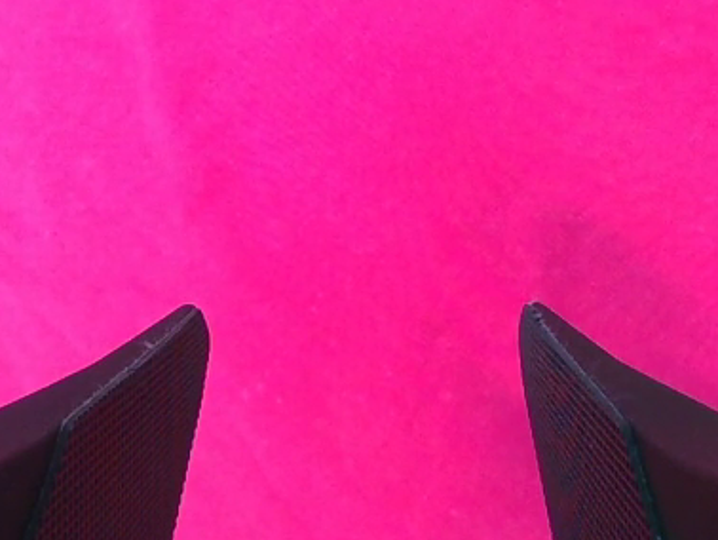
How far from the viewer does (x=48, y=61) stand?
315mm

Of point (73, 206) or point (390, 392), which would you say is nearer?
point (390, 392)

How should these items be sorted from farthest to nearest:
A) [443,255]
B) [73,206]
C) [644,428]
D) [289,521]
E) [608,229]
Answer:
1. [73,206]
2. [289,521]
3. [443,255]
4. [608,229]
5. [644,428]

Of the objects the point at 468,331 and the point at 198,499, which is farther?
the point at 198,499

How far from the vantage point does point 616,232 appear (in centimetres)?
24.0

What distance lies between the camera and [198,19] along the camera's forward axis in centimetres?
28.8

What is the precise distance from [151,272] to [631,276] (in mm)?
184

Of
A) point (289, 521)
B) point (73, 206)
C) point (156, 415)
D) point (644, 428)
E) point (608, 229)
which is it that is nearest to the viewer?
point (644, 428)

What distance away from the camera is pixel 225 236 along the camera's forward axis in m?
0.29

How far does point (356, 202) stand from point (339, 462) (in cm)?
9.6

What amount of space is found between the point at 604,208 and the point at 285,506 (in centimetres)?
16.2

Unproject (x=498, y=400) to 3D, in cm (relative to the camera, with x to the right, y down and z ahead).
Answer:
(4.8, 4.5, 25.8)

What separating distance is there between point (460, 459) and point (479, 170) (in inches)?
3.97

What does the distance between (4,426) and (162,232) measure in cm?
21.4

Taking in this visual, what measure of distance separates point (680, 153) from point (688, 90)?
0.02 m

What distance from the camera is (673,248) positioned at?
0.767 feet

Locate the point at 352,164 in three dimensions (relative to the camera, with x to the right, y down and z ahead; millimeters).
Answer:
(-2, -38, 270)

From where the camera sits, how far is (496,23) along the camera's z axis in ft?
0.81

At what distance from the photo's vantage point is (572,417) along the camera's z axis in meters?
0.11

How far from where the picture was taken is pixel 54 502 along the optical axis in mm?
86

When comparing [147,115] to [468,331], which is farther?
[147,115]

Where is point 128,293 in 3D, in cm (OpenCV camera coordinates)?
(-9.4, 0.9, 30.8)

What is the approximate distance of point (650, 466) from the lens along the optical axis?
77 mm
